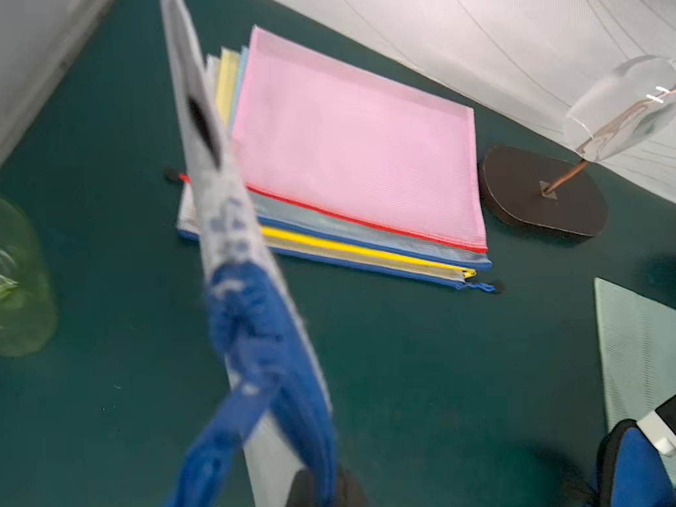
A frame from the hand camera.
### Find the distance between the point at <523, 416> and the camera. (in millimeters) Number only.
490

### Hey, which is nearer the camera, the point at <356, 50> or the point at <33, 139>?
point at <33, 139>

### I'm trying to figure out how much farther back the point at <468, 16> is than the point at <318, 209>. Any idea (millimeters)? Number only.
79

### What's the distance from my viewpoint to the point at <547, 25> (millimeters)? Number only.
567

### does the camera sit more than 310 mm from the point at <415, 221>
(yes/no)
yes

